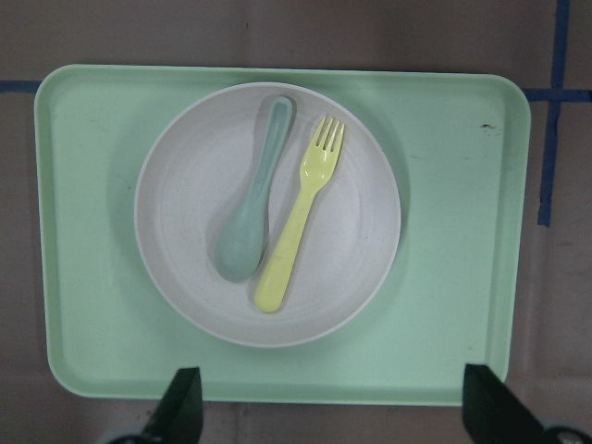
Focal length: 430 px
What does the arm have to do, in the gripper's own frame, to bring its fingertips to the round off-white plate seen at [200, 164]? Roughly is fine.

Left 90 mm, up 85 mm and forward 183 mm

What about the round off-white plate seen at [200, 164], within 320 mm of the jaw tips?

Yes

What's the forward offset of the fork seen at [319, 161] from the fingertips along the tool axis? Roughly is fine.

181 mm

